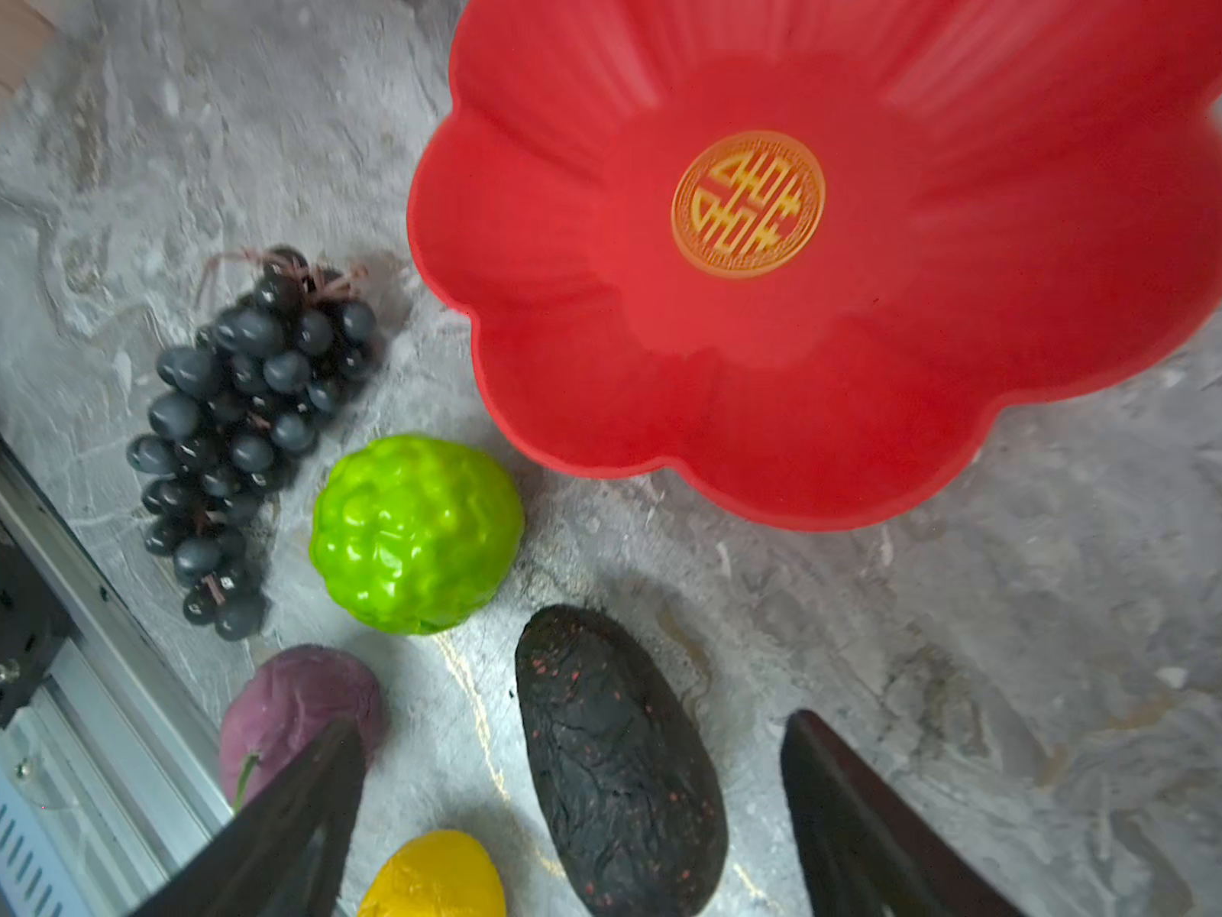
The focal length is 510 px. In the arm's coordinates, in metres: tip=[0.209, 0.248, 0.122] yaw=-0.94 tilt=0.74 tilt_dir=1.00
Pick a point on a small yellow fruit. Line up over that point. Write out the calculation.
Small yellow fruit: pixel (438, 876)
Where the gripper would land: (636, 669)
Offset right in the picture ≈ -0.072 m
Offset up in the picture ≈ -0.069 m
Picture right, in the arm's axes = (cos(yaw), sin(yaw)) = (cos(-0.94), sin(-0.94)) = (0.590, -0.808)
Picture up, in the arm's axes = (-sin(yaw), cos(yaw)) = (0.808, 0.590)
Move = offset right × picture right + offset up × picture up = -0.072 × (0.590, -0.808) + (-0.069) × (0.808, 0.590) = (-0.098, 0.017) m
Target = tip + move = (0.209, 0.248) + (-0.098, 0.017) = (0.111, 0.265) m
Distance to move = √((-0.098)² + 0.017²) = 0.099 m
Already lined up (within 0.02 m)? 0.099 ≥ 0.02, so no
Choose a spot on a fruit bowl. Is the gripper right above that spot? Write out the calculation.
Fruit bowl: pixel (784, 234)
Where the gripper would land: (636, 669)
Offset right in the picture ≈ 0.059 m
Offset up in the picture ≈ 0.152 m
Picture right, in the arm's axes = (cos(yaw), sin(yaw)) = (cos(-0.94), sin(-0.94)) = (0.590, -0.808)
Picture up, in the arm's axes = (-sin(yaw), cos(yaw)) = (0.808, 0.590)
Move = offset right × picture right + offset up × picture up = 0.059 × (0.590, -0.808) + 0.152 × (0.808, 0.590) = (0.158, 0.042) m
Target = tip + move = (0.209, 0.248) + (0.158, 0.042) = (0.367, 0.290) m
Distance to move = √(0.158² + 0.042²) = 0.163 m
Lined up (within 0.02 m)? 0.163 ≥ 0.02, so no
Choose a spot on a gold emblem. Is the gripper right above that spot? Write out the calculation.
Gold emblem: pixel (754, 189)
Where the gripper would land: (636, 669)
Offset right in the picture ≈ 0.048 m
Offset up in the picture ≈ 0.173 m
Picture right, in the arm's axes = (cos(yaw), sin(yaw)) = (cos(-0.94), sin(-0.94)) = (0.590, -0.808)
Picture up, in the arm's axes = (-sin(yaw), cos(yaw)) = (0.808, 0.590)
Move = offset right × picture right + offset up × picture up = 0.048 × (0.590, -0.808) + 0.173 × (0.808, 0.590) = (0.168, 0.063) m
Target = tip + move = (0.209, 0.248) + (0.168, 0.063) = (0.377, 0.311) m
Distance to move = √(0.168² + 0.063²) = 0.179 m
Lined up (within 0.02 m)? 0.179 ≥ 0.02, so no
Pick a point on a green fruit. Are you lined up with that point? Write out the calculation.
Green fruit: pixel (418, 510)
Where the gripper would land: (636, 669)
Offset right in the picture ≈ -0.064 m
Offset up in the picture ≈ 0.046 m
Picture right, in the arm's axes = (cos(yaw), sin(yaw)) = (cos(-0.94), sin(-0.94)) = (0.590, -0.808)
Picture up, in the arm's axes = (-sin(yaw), cos(yaw)) = (0.808, 0.590)
Move = offset right × picture right + offset up × picture up = -0.064 × (0.590, -0.808) + 0.046 × (0.808, 0.590) = (-0.001, 0.079) m
Target = tip + move = (0.209, 0.248) + (-0.001, 0.079) = (0.208, 0.327) m
Distance to move = √((-0.001)² + 0.079²) = 0.079 m
Lined up (within 0.02 m)? 0.079 ≥ 0.02, so no
